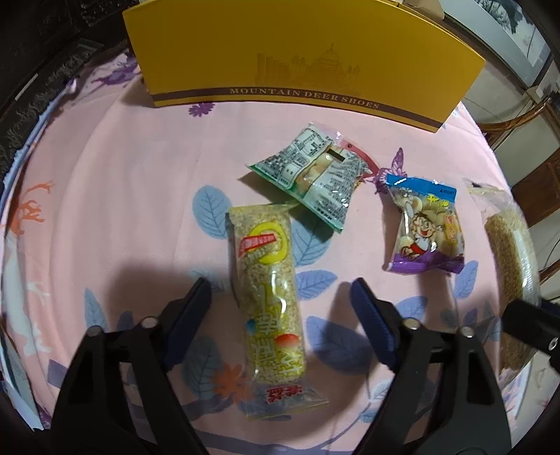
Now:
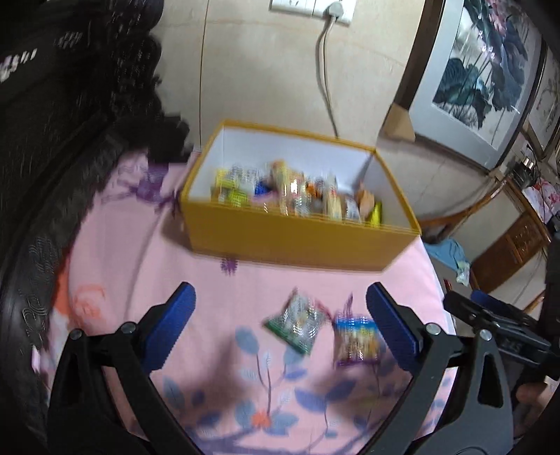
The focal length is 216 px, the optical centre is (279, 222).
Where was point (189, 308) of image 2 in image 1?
on the gripper
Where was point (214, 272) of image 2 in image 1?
[178, 117]
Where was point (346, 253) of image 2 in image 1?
[384, 70]
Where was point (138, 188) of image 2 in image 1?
[110, 77]
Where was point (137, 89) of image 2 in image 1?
out of view
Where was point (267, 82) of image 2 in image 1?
out of view
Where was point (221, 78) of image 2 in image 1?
out of view
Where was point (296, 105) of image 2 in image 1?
out of view
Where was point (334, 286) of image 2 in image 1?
[371, 131]
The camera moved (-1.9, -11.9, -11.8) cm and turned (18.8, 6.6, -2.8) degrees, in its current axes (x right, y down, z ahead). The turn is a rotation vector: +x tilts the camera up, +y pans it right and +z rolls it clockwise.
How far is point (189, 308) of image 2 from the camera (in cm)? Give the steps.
In image 1: it moves with the camera, so can't triangulate
Estimated depth ≈ 10.1 cm
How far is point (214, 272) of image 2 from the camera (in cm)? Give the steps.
In image 1: (178, 117)
Lens distortion: too large to triangulate
Estimated depth ≈ 30.4 cm
